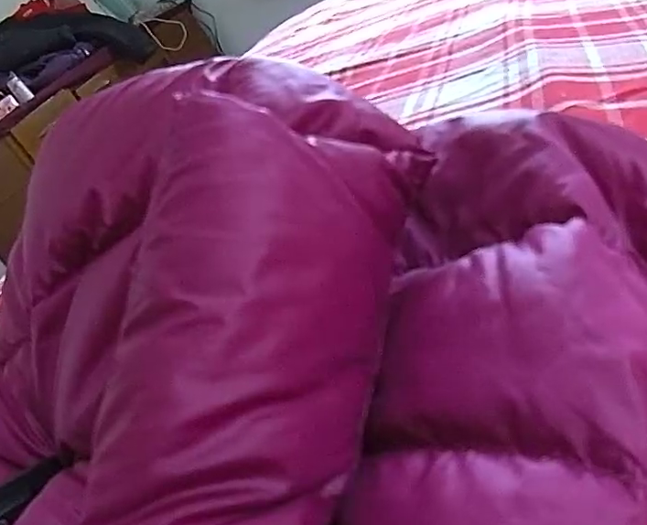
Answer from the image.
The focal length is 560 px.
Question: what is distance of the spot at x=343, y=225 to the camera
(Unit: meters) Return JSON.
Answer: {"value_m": 0.096}

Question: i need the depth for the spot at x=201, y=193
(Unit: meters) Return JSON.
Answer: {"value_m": 0.093}

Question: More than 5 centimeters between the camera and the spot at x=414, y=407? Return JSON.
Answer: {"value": true}

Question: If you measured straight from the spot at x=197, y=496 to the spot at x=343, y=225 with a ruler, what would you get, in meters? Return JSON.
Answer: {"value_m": 0.050}

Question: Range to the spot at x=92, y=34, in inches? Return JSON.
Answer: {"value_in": 71.5}

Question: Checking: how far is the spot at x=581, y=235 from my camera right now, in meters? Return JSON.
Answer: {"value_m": 0.090}

